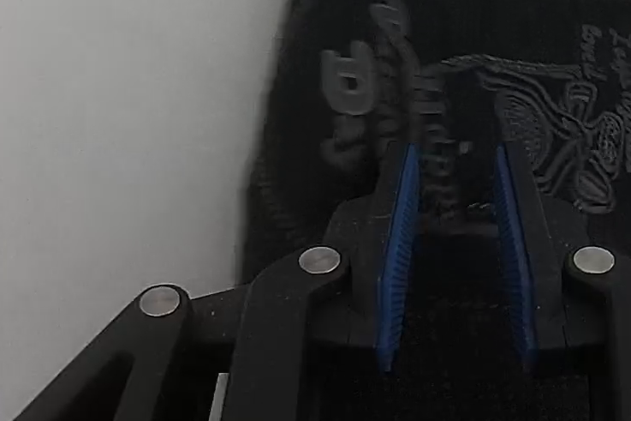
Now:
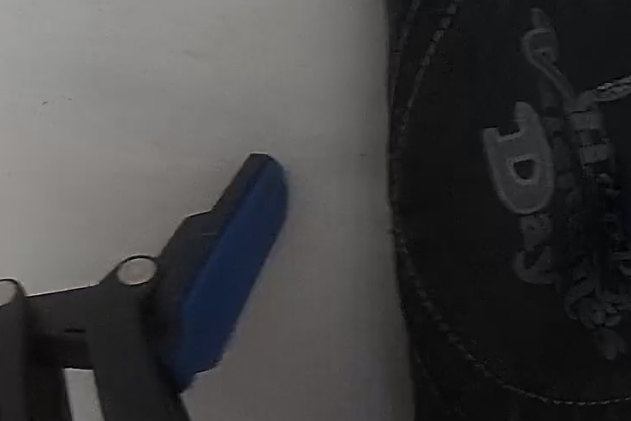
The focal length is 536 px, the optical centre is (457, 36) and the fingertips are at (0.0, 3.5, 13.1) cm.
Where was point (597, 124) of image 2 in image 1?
[437, 87]
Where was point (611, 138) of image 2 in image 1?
[448, 98]
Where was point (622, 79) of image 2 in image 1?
[464, 56]
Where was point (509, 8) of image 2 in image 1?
out of view
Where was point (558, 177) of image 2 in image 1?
[380, 103]
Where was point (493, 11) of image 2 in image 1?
out of view
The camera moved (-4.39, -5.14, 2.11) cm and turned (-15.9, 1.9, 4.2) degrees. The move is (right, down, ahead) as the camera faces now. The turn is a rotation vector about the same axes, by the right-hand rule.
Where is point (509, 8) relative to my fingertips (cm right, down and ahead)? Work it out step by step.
In image 1: out of view, so can't triangulate
Estimated depth: about 11.2 cm
Right of the camera = (x - centre x) * depth / focal length = (509 - 457) * 11.2 / 536 = 1.1 cm
Down from the camera = (y - centre y) * depth / focal length = (8 - 36) * 11.2 / 536 = -0.6 cm
Offset = (right, down, depth) - fingertips = (1.1, -0.6, 11.2) - (0.0, 3.5, 13.1) = (1.1, -4.1, -1.9) cm
If I closed now, would that point be between the fingertips? no
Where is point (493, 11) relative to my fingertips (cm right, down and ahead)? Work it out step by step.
In image 1: out of view, so can't triangulate
Estimated depth: about 11.1 cm
Right of the camera = (x - centre x) * depth / focal length = (493 - 457) * 11.1 / 536 = 0.7 cm
Down from the camera = (y - centre y) * depth / focal length = (11 - 36) * 11.1 / 536 = -0.5 cm
Offset = (right, down, depth) - fingertips = (0.7, -0.5, 11.1) - (0.0, 3.5, 13.1) = (0.7, -4.0, -2.0) cm
If I closed now, would that point be between the fingertips? no
